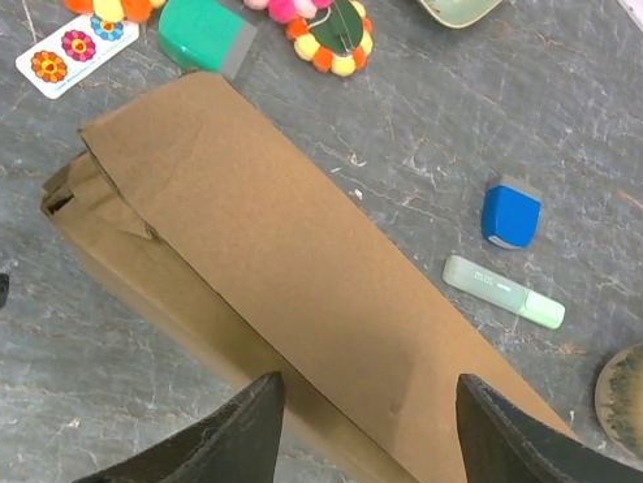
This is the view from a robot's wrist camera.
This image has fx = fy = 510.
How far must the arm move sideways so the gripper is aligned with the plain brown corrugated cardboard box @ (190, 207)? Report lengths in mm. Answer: My estimate is 44 mm left.
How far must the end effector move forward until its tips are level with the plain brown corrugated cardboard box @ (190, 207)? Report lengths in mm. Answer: 22 mm or so.
